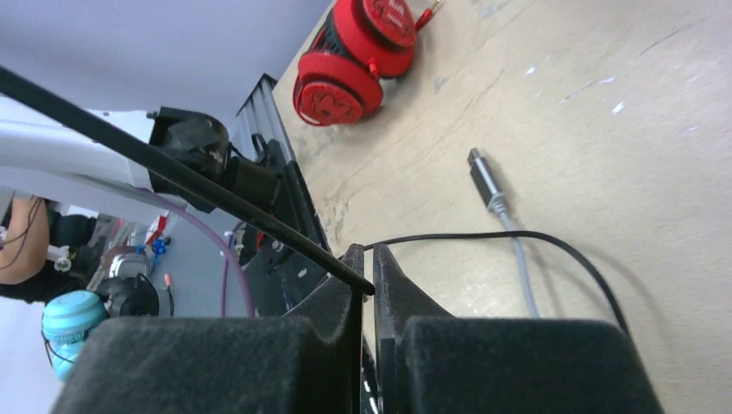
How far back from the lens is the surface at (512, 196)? 243 mm
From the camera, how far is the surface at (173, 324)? 34 mm
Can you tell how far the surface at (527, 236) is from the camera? 226 mm
